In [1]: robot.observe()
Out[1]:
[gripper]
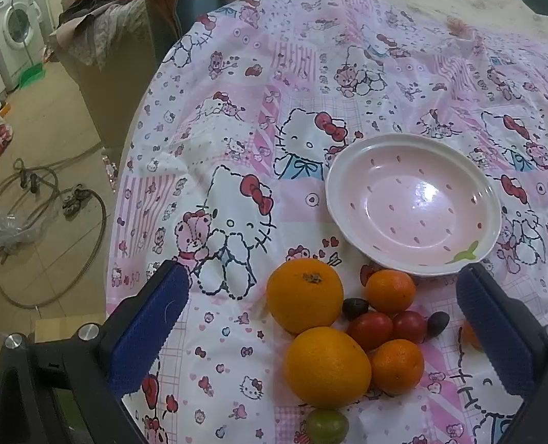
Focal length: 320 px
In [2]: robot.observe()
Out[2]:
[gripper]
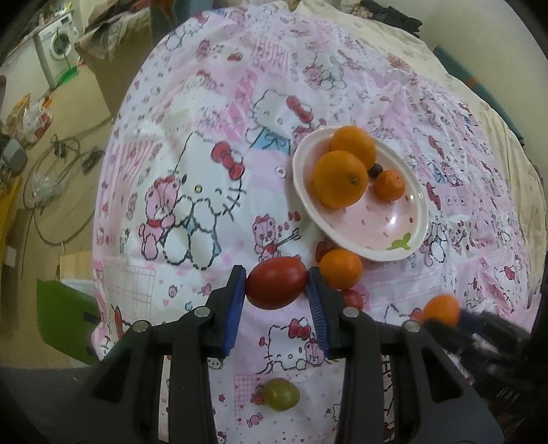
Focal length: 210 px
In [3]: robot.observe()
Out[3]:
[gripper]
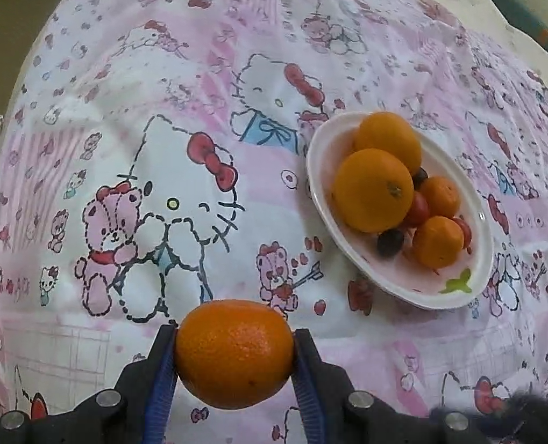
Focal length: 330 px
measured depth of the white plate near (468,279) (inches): 10
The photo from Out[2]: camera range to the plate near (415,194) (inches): 10
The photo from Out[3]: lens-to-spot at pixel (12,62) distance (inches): 20
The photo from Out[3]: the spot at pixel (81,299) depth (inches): 6
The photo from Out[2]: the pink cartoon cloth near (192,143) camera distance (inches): 8
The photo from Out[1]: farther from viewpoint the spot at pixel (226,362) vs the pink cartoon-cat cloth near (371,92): pink cartoon-cat cloth near (371,92)
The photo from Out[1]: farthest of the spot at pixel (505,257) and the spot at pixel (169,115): spot at pixel (169,115)
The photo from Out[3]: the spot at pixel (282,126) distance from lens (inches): 11
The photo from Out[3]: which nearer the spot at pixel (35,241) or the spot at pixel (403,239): spot at pixel (35,241)
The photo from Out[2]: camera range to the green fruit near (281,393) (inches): 5
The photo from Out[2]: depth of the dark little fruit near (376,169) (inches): 11
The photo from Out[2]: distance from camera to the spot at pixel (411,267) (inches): 9
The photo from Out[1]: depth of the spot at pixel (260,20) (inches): 20
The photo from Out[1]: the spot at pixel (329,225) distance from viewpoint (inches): 12
